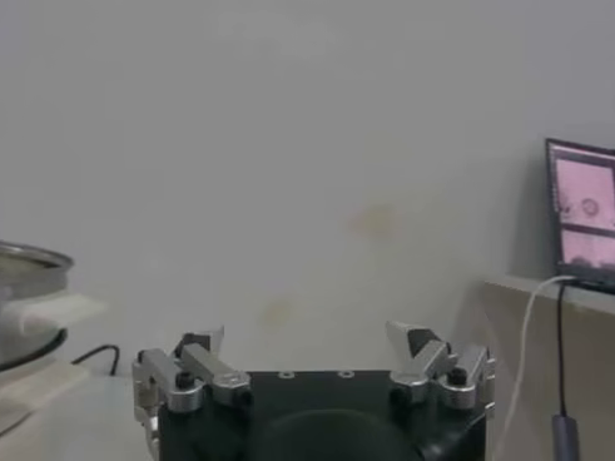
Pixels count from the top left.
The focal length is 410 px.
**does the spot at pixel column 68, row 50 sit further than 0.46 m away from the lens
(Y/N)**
Y.

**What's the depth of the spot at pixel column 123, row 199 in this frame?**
Somewhere near 0.679 m.

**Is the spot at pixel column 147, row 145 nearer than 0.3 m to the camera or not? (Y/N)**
N.

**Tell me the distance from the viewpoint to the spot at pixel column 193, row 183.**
Roughly 0.697 m from the viewpoint.

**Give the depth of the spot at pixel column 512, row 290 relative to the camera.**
About 0.656 m from the camera.

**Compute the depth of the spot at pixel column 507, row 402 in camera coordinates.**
Its depth is about 0.757 m.

